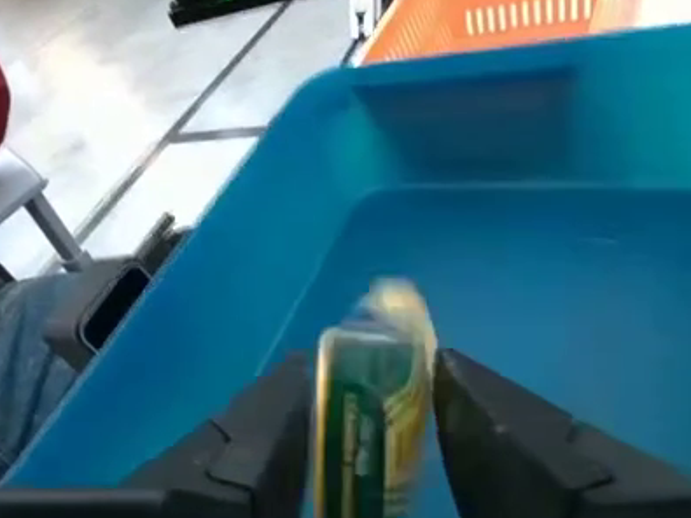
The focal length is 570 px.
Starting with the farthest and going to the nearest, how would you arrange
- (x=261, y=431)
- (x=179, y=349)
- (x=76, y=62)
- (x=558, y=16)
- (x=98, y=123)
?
(x=76, y=62) > (x=98, y=123) > (x=558, y=16) > (x=179, y=349) > (x=261, y=431)

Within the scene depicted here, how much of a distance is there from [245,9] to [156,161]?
5.525ft

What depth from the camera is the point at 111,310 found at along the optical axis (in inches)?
9.09

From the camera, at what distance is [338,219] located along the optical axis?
28.5 cm

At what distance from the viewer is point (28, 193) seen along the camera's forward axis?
2.102ft

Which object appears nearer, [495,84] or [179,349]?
[179,349]

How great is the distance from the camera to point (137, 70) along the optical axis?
2.884 meters

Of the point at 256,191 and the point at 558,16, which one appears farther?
the point at 558,16

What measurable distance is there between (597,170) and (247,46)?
2.647 metres

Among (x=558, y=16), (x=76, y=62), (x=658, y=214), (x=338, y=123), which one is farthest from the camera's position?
(x=76, y=62)

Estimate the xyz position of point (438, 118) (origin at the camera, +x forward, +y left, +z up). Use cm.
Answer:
(26.3, -4.2, 6.4)

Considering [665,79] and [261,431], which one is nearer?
[261,431]

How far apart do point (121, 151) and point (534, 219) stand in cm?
233.4

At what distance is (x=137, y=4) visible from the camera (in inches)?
141.30

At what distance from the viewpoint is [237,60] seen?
2.578m

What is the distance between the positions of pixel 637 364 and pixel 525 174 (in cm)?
10.6

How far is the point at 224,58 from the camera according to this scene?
2634 millimetres

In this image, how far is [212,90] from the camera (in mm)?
2439

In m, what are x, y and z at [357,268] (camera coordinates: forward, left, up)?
(0.265, -0.005, -0.005)

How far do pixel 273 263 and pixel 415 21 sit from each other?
0.182 metres

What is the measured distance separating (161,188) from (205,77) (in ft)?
2.615

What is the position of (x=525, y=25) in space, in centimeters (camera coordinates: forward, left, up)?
(35.9, -11.1, 14.4)

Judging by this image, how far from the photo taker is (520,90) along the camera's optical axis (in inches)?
9.42
